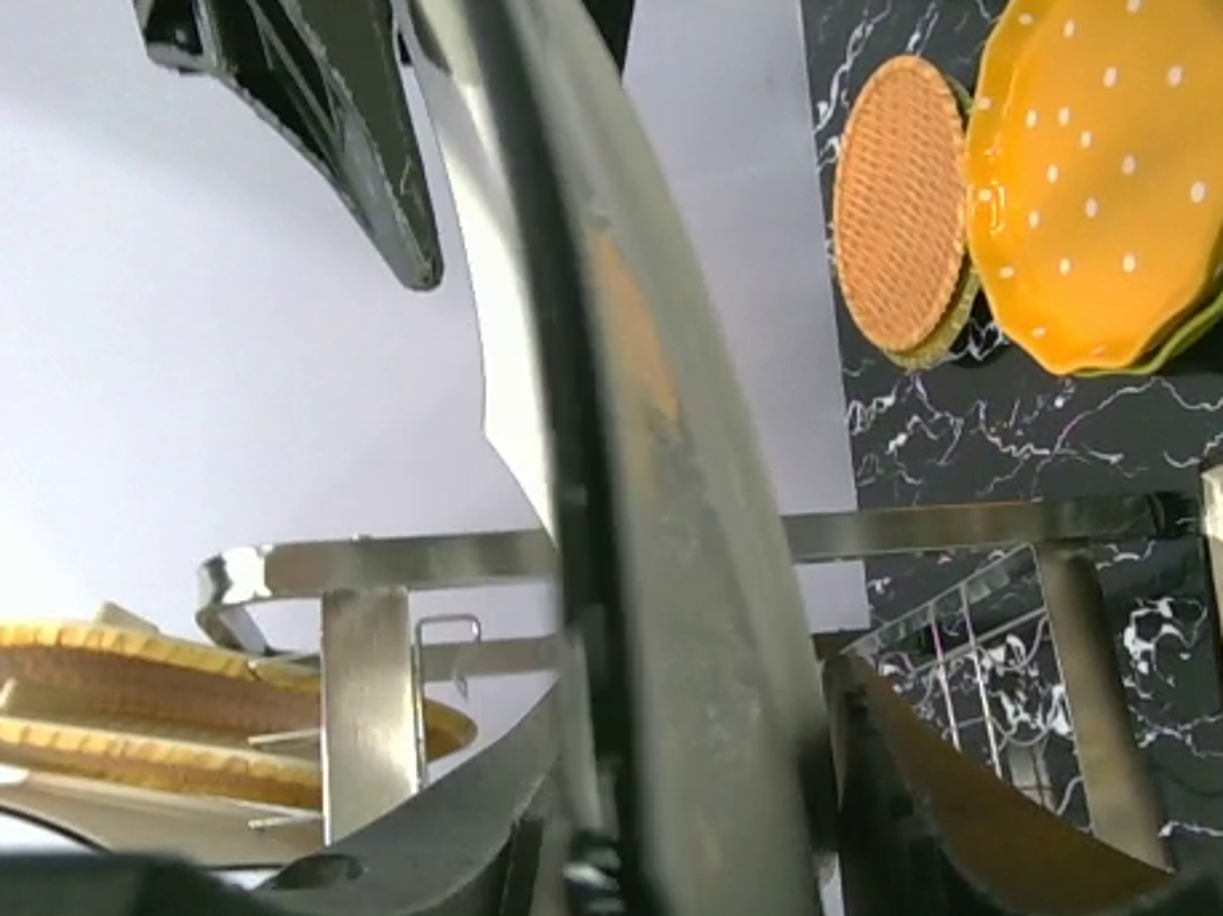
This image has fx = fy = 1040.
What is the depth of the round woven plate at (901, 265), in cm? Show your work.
Actual span ≈ 18.2 cm
Edge pixels: (899, 57), (899, 356)
Apparent span = 356 - 57 = 299 px
Depth = focal length · actual span / apparent span = 1040 · 18.2 / 299 = 63.3 cm
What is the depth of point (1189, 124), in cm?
42.1
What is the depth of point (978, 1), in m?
0.616
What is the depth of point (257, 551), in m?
0.377
